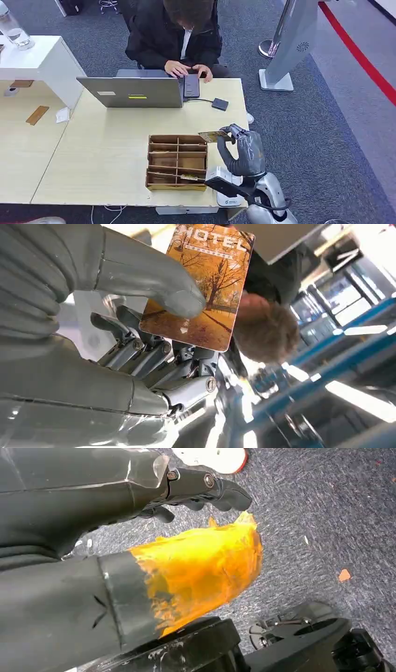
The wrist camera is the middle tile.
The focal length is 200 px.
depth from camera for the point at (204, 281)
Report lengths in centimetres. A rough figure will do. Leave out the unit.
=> 13
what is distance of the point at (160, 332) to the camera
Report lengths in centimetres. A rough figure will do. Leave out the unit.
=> 12
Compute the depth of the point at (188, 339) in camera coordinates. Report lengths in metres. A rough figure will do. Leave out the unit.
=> 0.12
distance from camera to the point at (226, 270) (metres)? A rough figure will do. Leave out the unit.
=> 0.13
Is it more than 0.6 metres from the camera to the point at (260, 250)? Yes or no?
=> no
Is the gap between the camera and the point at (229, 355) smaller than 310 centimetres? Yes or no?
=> yes
